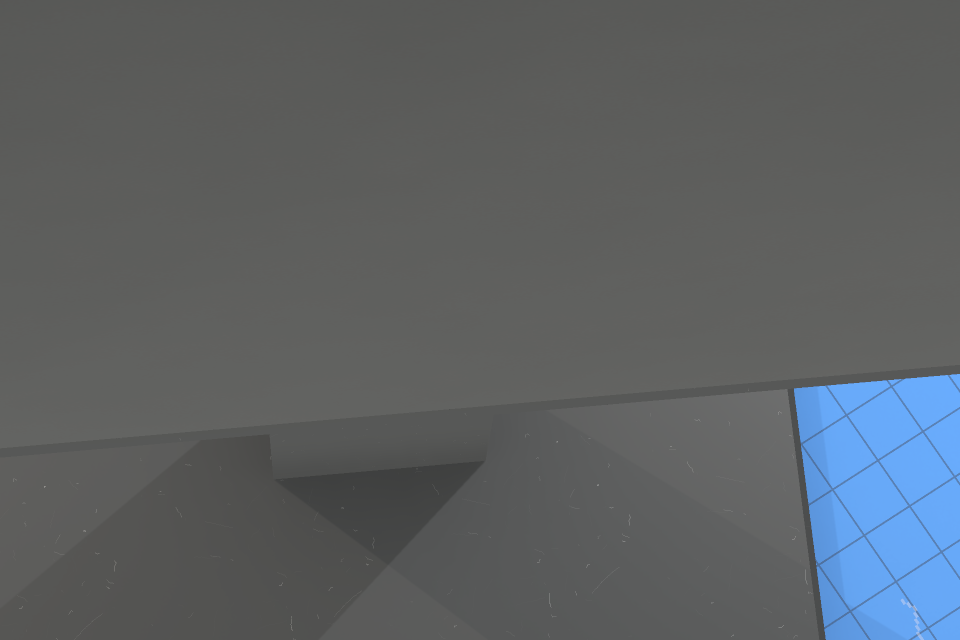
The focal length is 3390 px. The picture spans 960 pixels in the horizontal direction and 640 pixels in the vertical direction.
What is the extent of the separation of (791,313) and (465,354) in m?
0.071

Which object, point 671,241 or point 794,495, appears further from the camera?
point 794,495

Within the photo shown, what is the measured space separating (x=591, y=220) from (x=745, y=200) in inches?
1.16

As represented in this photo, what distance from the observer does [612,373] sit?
76.2 cm

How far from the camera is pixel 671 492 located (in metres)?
0.877

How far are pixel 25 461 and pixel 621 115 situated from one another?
32.7 centimetres

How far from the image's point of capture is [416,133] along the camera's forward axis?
586 mm

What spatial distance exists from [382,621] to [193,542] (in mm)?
53

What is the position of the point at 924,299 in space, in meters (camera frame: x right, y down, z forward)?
(0.095, -0.004, 0.727)

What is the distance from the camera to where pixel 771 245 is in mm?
675

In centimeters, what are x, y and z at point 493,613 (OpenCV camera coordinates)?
(0.3, 7.5, 86.7)

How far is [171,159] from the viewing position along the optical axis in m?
0.586

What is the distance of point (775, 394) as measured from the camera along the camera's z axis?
2.905ft

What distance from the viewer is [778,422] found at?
884mm

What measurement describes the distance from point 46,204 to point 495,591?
29.2 centimetres

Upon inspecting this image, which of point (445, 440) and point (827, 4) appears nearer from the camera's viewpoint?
point (827, 4)

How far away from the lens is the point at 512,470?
87.7cm

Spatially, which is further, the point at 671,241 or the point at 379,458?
the point at 379,458

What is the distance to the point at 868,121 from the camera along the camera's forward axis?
1.982ft

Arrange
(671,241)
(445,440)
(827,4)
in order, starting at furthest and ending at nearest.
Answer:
(445,440) → (671,241) → (827,4)

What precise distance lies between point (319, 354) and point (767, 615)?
0.644 ft

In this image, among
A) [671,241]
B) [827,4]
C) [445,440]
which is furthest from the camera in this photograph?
[445,440]

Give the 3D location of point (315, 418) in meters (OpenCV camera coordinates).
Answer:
(-0.038, 0.022, 0.775)
